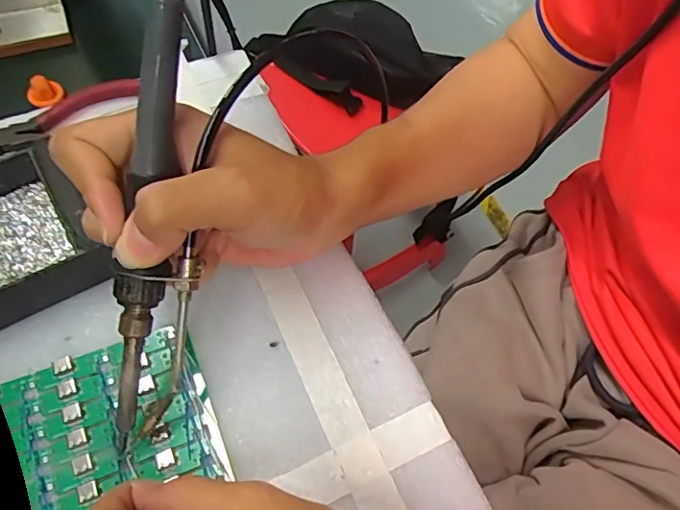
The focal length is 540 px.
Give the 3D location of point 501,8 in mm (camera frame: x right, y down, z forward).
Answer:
(473, -722, 1567)

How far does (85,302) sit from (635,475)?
345mm

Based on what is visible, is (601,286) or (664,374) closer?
(664,374)

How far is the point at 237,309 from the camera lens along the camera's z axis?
267 millimetres

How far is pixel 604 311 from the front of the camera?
0.38 meters

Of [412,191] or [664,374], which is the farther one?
[664,374]

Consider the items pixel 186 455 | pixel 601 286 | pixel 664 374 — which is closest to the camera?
pixel 186 455

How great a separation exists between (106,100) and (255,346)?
179 millimetres

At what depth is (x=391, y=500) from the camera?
9.11 inches

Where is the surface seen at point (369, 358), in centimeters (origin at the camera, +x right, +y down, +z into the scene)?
(1.4, 5.1, 26.4)

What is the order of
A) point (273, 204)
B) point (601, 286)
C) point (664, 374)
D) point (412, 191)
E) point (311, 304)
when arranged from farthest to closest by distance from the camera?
point (601, 286), point (664, 374), point (412, 191), point (311, 304), point (273, 204)

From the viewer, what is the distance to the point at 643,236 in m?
0.31

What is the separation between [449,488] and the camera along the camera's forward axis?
237 millimetres

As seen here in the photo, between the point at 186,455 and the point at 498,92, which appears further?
the point at 498,92

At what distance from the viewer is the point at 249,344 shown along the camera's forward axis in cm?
26.2

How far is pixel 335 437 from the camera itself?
24.3cm

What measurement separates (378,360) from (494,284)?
209mm

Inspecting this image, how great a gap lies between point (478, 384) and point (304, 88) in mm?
512

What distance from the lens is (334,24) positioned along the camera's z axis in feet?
2.49

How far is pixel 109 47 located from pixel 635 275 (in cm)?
38.9

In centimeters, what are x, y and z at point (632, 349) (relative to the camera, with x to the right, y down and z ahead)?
(19.8, 6.4, 36.4)

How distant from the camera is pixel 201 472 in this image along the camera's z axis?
0.765ft

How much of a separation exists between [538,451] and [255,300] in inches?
9.77
